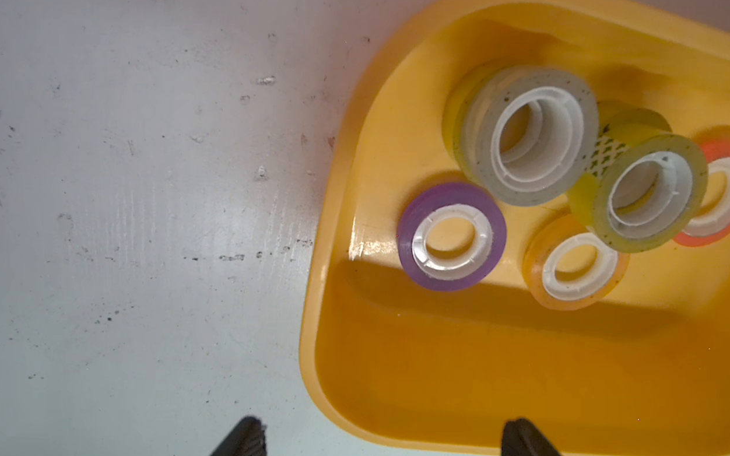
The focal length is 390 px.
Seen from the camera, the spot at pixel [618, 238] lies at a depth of 16 cm.
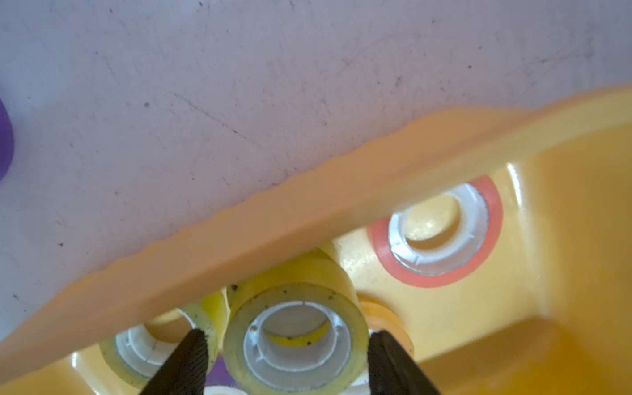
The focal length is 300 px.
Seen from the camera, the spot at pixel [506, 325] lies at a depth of 16 cm.
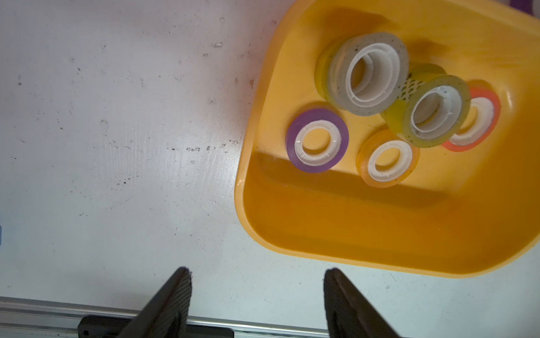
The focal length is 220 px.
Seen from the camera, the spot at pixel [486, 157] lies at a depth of 22 cm.
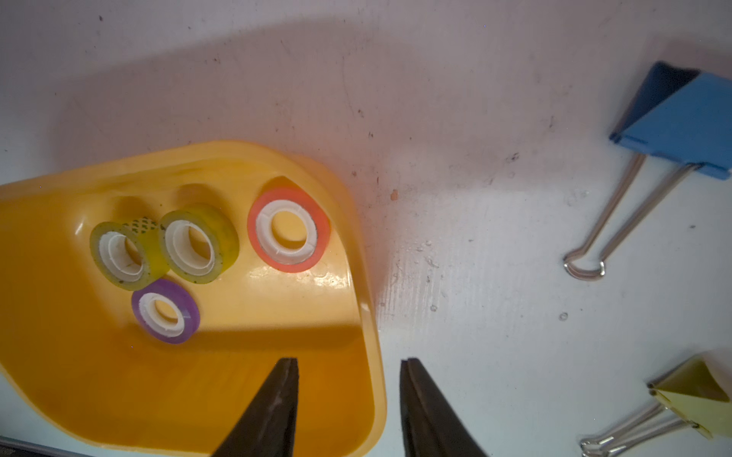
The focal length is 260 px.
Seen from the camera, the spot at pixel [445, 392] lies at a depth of 20 cm.
